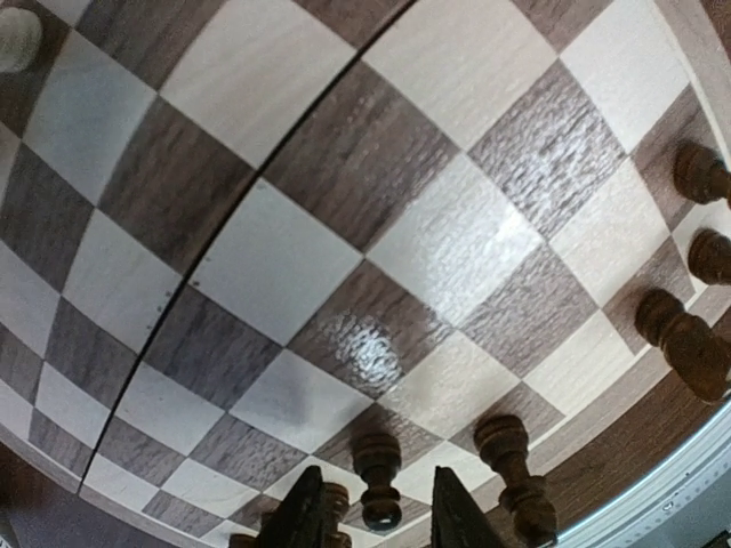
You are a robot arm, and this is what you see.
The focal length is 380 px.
Q: Which object has the greater depth, point (608,61) or point (63,417)?
A) point (63,417) B) point (608,61)
A: A)
Q: Give an estimate of the distance between point (608,61) and point (299,465).
A) 8.3 centimetres B) 24.0 centimetres C) 14.1 centimetres
A: C)
Q: Of point (299,465) and point (334,34), which one is farther from the camera?
A) point (334,34) B) point (299,465)
A: B)
Q: If I'm looking through this camera, how far away is point (660,331)?
A) 3.0 centimetres B) 5.1 centimetres C) 8.8 centimetres
A: C)
Q: Give the 3D distance separating point (334,34) and point (63,417).
A) 57.3 centimetres B) 28.9 centimetres C) 14.6 centimetres
A: C)
Q: How far away from the viewer does point (623,263) sit?
A) 5.0 centimetres B) 8.9 centimetres
A: B)
